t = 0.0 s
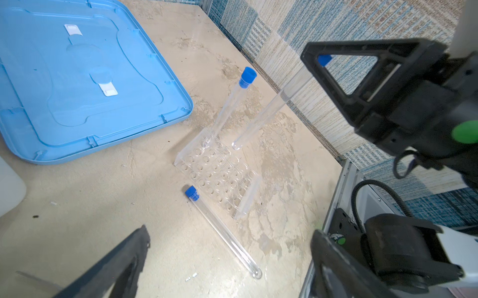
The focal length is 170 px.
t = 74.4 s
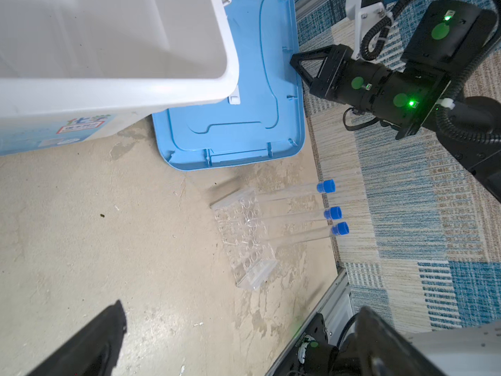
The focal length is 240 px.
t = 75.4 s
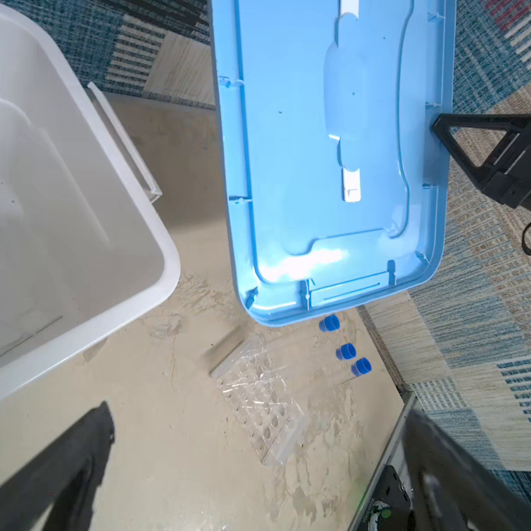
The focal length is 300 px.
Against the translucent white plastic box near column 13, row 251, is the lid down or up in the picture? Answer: up
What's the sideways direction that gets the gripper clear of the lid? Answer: left
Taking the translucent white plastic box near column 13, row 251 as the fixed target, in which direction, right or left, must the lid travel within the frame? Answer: left
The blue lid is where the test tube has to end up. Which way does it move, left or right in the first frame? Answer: left
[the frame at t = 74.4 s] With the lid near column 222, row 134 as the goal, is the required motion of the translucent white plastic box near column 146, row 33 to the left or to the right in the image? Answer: right
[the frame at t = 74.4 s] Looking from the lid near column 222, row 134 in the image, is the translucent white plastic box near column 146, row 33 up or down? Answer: up
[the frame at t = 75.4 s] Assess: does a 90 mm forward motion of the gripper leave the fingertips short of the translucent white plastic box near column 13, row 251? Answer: yes
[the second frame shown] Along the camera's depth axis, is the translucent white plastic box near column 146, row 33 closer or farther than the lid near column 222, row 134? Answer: closer
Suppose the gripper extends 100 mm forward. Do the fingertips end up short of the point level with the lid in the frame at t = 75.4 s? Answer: yes
